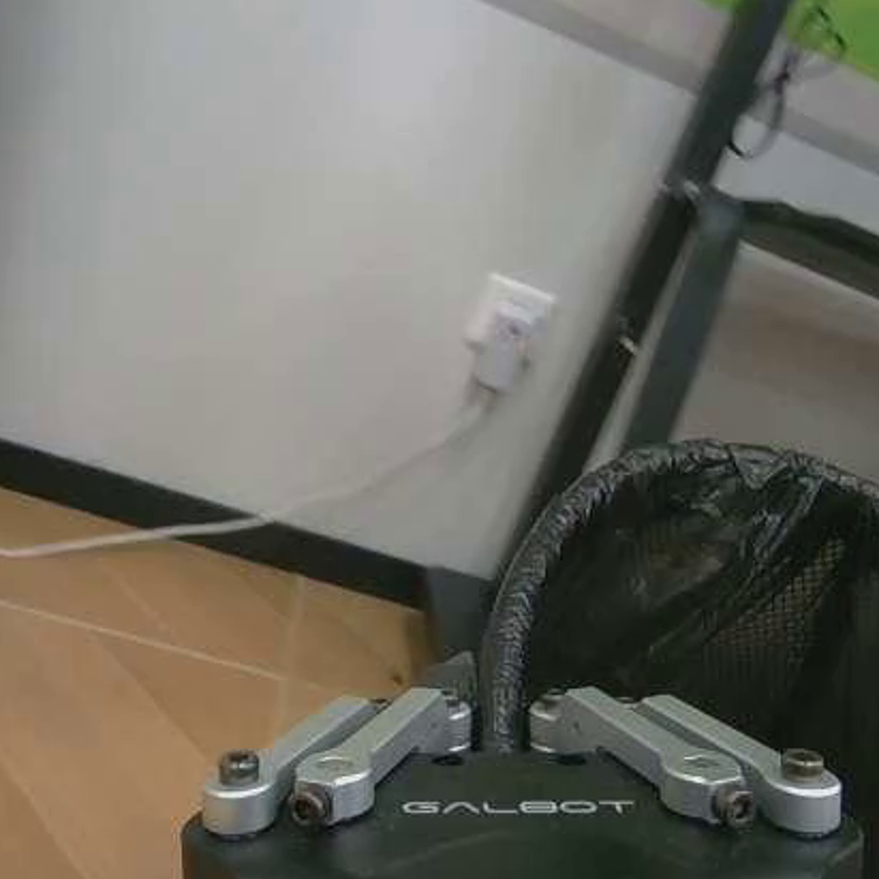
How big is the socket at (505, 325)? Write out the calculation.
Physical size ≈ 13.0 cm
Endpoints: (475, 386), (526, 284)
Apparent size = sqrt((526 - 475)^2 + (386 - 284)^2) = 114 px
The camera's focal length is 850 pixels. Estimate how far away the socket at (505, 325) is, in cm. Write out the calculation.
Distance = focal length * physical size / apparent size = 850 * 13.0 / 114 = 96.9 cm
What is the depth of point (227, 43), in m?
0.863
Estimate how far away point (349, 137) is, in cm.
90.5
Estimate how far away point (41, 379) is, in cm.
96.9
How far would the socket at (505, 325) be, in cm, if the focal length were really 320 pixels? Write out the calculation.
Distance = focal length * physical size / apparent size = 320 * 13.0 / 114 = 36.5 cm
